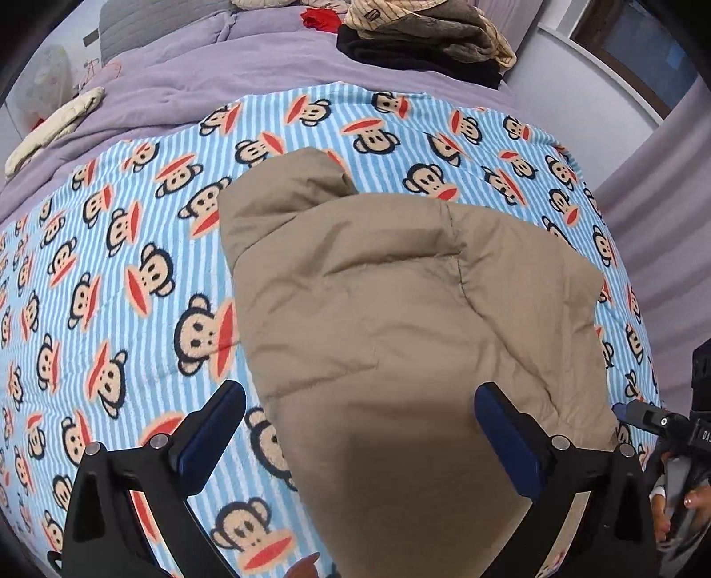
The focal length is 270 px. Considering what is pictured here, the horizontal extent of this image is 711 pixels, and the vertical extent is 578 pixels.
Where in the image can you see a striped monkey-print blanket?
[111, 248]

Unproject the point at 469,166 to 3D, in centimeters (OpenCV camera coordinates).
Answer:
(17.2, -21.2, 36.0)

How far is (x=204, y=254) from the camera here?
25.8 cm

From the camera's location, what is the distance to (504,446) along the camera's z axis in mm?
75

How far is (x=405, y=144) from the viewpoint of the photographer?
13.82 inches

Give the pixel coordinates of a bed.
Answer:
[186,75]

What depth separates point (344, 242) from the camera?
0.502 feet

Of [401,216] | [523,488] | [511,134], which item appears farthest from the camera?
[511,134]

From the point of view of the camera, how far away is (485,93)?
478 mm

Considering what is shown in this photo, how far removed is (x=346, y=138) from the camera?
0.325 m

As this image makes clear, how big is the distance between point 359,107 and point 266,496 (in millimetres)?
522

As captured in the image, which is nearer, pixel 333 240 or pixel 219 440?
pixel 219 440

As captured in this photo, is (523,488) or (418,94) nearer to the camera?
(523,488)

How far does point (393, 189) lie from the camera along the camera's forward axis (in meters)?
0.317

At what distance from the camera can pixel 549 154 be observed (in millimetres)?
412

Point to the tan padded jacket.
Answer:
(400, 311)

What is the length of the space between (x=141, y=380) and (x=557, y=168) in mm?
747

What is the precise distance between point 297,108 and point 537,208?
41.9cm

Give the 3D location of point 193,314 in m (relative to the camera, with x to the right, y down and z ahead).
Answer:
(-0.164, 0.011, 0.237)

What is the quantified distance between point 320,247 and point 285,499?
21.0 centimetres
